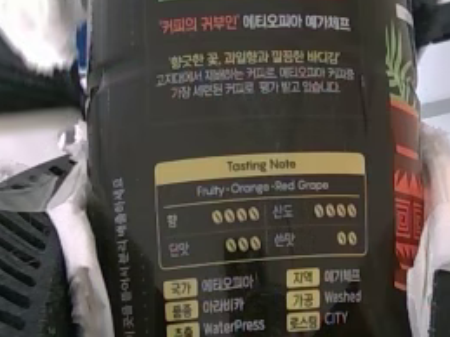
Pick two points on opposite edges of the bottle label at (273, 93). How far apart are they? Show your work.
Physical span ≈ 5.0 cm
Opposite edges: (88, 97), (413, 91)
Apparent span = √((413 − 88)² + (97 − 91)²) = 325 px
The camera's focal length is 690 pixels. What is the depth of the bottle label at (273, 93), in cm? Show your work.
Distance = focal length × physical span / apparent span = 690 × 5.0 / 325 = 10.6 cm
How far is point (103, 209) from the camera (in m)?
0.099
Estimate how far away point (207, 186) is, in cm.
9.6
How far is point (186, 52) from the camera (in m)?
0.099
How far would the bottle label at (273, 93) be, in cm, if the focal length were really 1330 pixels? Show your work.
Distance = focal length × physical span / apparent span = 1330 × 5.0 / 325 = 20.5 cm
